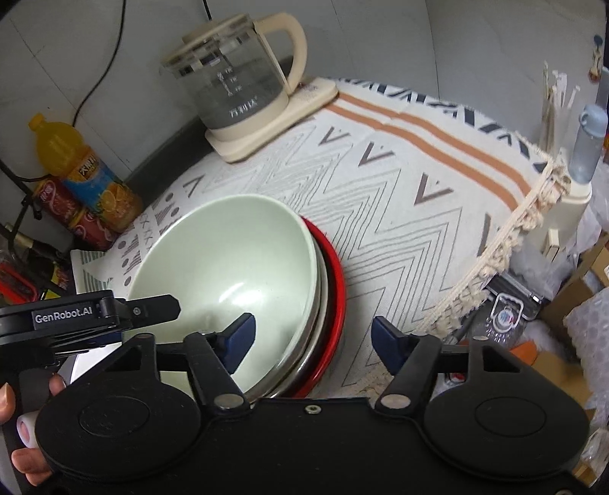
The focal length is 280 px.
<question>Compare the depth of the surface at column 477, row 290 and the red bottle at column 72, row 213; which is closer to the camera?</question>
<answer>The surface at column 477, row 290</answer>
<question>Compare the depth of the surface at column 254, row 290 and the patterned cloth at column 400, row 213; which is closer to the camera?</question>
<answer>The surface at column 254, row 290</answer>
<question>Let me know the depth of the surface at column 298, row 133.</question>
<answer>Around 39.3 centimetres</answer>
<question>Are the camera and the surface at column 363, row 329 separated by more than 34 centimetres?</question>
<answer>Nope</answer>
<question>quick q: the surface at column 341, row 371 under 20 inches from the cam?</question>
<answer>Yep</answer>
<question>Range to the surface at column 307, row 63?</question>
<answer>Around 55.1 centimetres</answer>
